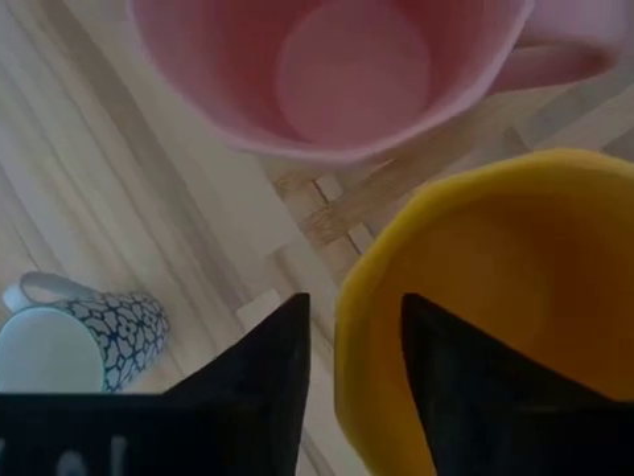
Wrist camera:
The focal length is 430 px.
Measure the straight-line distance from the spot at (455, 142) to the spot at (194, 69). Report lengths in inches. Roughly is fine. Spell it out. Five inches
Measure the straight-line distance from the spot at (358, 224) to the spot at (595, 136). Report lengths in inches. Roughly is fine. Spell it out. Four inches
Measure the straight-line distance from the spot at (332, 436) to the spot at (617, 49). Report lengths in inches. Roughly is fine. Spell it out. Fourteen inches
